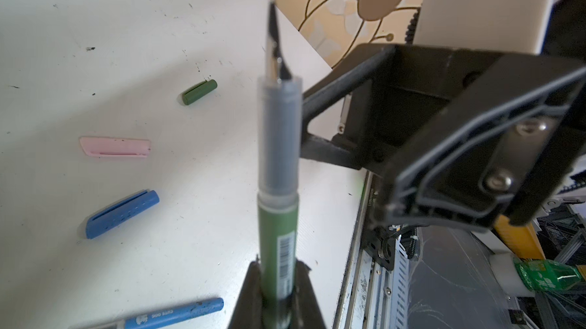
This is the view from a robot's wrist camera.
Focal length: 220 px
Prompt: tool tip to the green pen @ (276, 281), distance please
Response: Something like 1.2 in.

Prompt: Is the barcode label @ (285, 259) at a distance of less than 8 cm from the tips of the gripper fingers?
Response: yes

